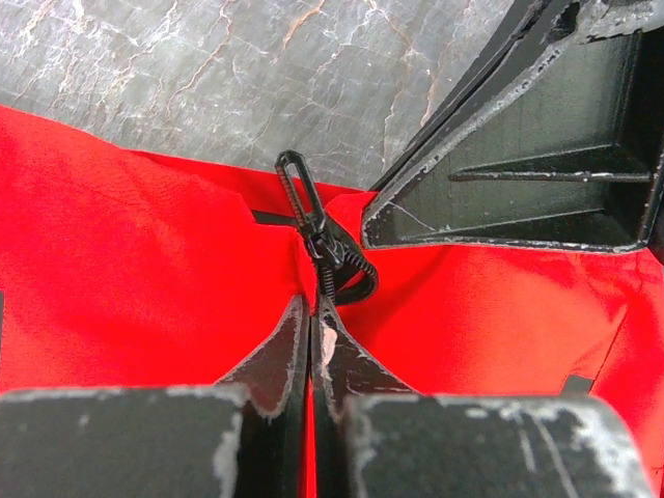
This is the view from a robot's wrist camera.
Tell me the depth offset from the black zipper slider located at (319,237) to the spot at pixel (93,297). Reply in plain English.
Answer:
Close to 9.5 centimeters.
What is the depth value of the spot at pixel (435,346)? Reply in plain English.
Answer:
Estimated at 23.4 centimeters.
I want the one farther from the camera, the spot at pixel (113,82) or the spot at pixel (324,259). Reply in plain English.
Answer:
The spot at pixel (113,82) is deeper.
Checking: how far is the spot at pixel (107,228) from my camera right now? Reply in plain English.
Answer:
24.2 centimeters.
